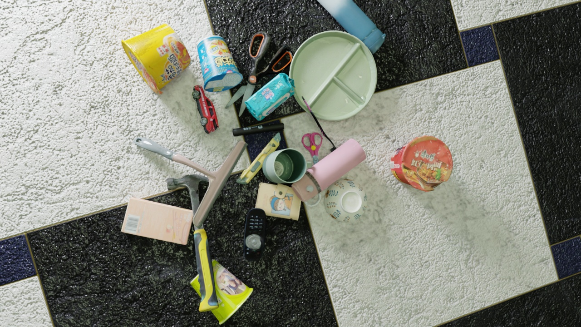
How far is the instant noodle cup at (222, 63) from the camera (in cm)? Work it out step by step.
Endpoints: (214, 35), (223, 91)
Actual size ≈ 13.6 cm
Size in pixels = √((223 − 214)² + (91 − 35)²) = 57 px
Focal length ≈ 420 px
Depth = focal length × actual size ÷ size in pixels = 420 × 13.6 ÷ 57 = 100.2 cm
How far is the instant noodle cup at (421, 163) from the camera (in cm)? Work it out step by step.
Endpoints: (390, 163), (452, 163)
Actual size ≈ 16.1 cm
Size in pixels = 452 − 390 = 62 px
Depth = focal length × actual size ÷ size in pixels = 420 × 16.1 ÷ 62 = 109.1 cm
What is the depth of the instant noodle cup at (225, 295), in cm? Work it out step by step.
Endpoints: (196, 275), (232, 314)
Actual size ≈ 12.8 cm
Size in pixels = √((232 − 196)² + (314 − 275)²) = 53 px
Depth = focal length × actual size ÷ size in pixels = 420 × 12.8 ÷ 53 = 101.4 cm
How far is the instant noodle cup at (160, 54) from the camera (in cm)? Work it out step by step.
Endpoints: (126, 40), (161, 93)
Actual size ≈ 15.0 cm
Size in pixels = √((161 − 126)² + (93 − 40)²) = 64 px
Depth = focal length × actual size ÷ size in pixels = 420 × 15.0 ÷ 64 = 98.4 cm
